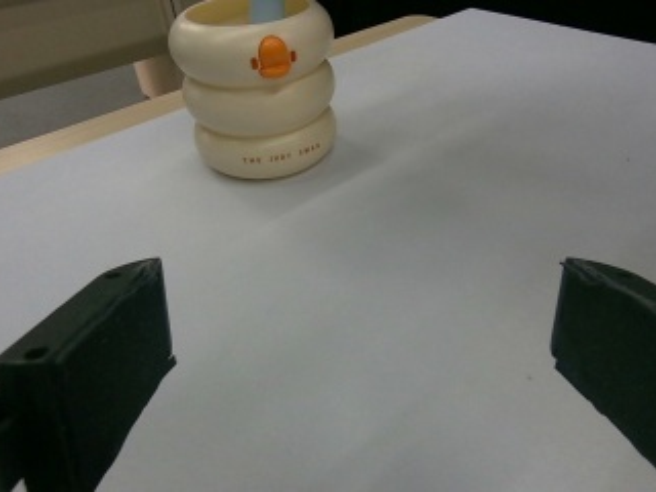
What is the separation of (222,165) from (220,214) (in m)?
0.036

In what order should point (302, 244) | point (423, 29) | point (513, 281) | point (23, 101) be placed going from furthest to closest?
point (23, 101)
point (423, 29)
point (302, 244)
point (513, 281)

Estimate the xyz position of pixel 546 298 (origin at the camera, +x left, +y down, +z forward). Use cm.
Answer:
(-11.0, 2.6, 22.4)

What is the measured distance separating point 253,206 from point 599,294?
0.771ft

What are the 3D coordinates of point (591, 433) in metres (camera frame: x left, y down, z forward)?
(-0.103, 0.074, 0.174)

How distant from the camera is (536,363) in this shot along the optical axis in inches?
7.78

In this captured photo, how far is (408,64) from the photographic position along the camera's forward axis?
1.506 feet

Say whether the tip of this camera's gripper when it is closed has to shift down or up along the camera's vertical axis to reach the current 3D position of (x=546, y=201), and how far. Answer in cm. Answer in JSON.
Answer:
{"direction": "up", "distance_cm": 3.5}

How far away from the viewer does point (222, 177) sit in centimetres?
31.9

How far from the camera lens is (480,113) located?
373 millimetres

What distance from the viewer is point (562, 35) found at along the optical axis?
0.500m

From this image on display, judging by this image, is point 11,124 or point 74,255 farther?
point 11,124

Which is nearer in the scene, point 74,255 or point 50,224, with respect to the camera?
point 74,255

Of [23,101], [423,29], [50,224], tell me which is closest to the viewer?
[50,224]

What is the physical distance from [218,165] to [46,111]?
1.670 meters

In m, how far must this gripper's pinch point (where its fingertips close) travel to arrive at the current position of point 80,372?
0.067

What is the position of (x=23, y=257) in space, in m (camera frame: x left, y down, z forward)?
(0.183, 0.007, 0.264)

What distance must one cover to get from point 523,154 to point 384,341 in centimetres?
19.6

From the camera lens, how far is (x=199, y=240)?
269mm

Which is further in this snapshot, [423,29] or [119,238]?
[423,29]

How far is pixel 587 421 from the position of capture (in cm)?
17.7

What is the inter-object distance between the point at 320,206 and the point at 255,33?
107 mm

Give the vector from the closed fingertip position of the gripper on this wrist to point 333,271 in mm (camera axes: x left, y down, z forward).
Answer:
(6, 7, 131)

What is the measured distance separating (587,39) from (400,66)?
0.215 m

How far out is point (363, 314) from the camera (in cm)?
22.2

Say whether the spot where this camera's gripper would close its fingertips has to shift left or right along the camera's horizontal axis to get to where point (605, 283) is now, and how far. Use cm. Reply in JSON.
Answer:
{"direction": "right", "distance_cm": 4.1}

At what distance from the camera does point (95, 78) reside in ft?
5.449
